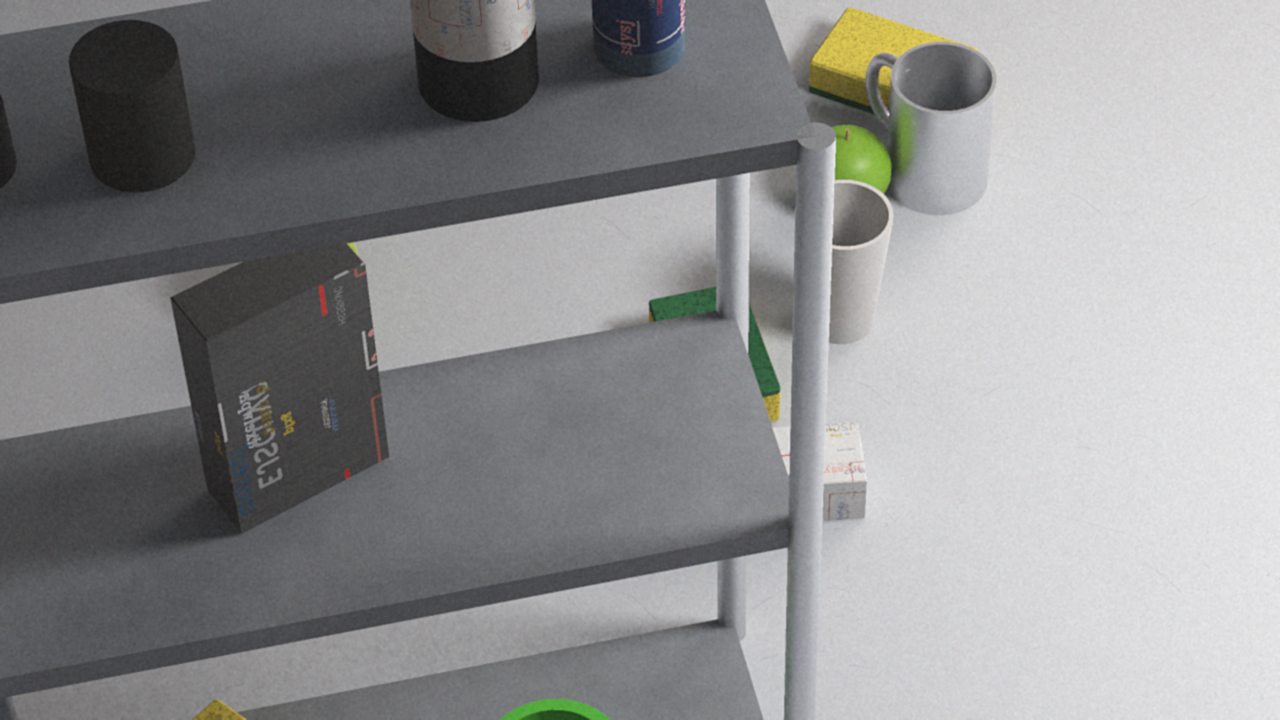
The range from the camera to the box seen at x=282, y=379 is 1.70 meters.
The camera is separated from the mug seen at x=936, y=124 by 2.30 meters.
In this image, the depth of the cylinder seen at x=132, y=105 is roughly 1.48 meters.
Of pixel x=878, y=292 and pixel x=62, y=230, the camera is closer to pixel x=62, y=230.
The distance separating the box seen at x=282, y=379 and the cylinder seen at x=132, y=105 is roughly 0.26 meters.
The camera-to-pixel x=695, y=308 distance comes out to 2.26 meters.
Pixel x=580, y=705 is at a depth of 2.03 meters.
